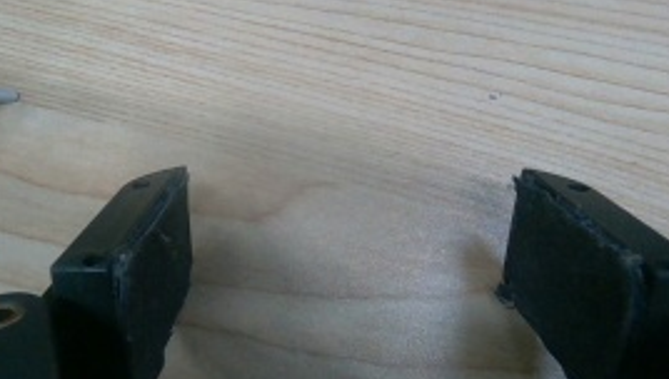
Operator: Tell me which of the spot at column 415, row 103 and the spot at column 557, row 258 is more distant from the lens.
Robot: The spot at column 415, row 103.
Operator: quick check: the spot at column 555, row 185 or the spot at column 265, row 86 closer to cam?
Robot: The spot at column 555, row 185.
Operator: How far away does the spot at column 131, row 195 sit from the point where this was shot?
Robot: 8.1 centimeters.
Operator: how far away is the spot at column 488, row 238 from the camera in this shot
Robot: 11.3 centimeters.
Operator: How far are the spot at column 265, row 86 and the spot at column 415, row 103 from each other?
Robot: 3.6 centimeters.
